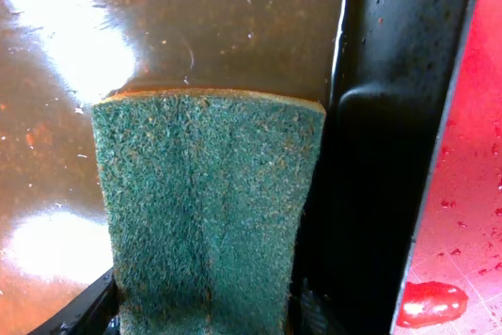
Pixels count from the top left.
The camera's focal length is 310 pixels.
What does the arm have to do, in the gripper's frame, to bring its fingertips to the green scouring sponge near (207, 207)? Your fingertips get to the green scouring sponge near (207, 207) if you move the hand 1 millimetre to the left, 29 millimetres up and 3 millimetres back.
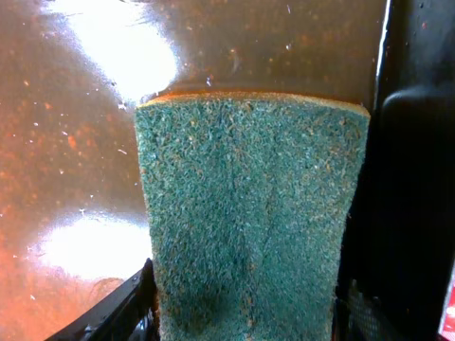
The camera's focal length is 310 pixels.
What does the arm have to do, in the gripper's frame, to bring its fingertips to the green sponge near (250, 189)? Your fingertips get to the green sponge near (250, 189) if you move the hand 1 millimetre to the right, 33 millimetres up and 2 millimetres back.
